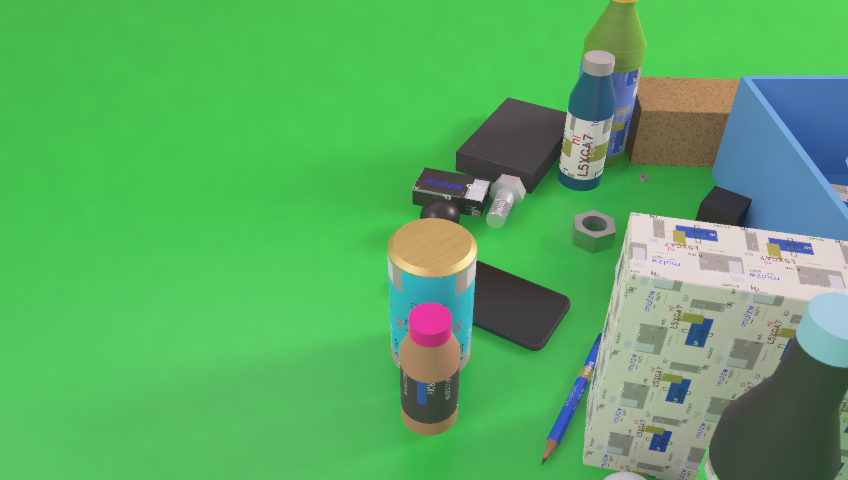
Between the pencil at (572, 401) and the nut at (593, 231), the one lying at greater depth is the nut.
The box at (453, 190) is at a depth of 752mm.
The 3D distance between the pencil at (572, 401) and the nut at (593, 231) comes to 201mm.
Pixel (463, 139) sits 870mm from the camera.
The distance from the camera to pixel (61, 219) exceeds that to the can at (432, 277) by 239mm.
